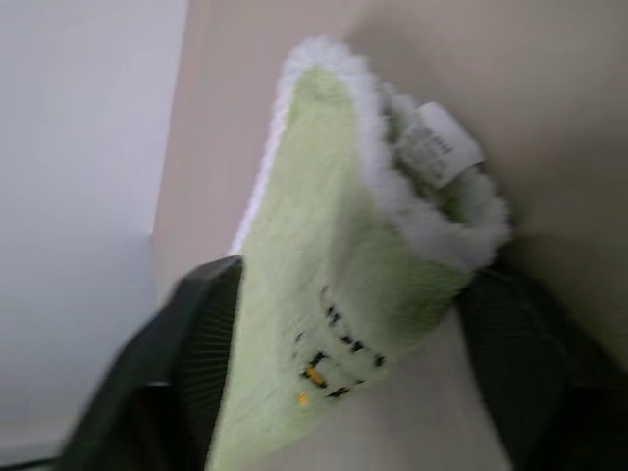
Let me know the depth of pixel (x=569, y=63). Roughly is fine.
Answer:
About 3 in.
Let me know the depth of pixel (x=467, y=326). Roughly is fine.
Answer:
About 3 in.
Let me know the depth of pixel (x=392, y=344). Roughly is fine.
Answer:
About 4 in.
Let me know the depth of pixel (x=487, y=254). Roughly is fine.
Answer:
About 3 in.
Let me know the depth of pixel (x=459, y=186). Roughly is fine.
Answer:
About 3 in.
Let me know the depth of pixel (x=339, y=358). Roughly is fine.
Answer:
About 4 in.
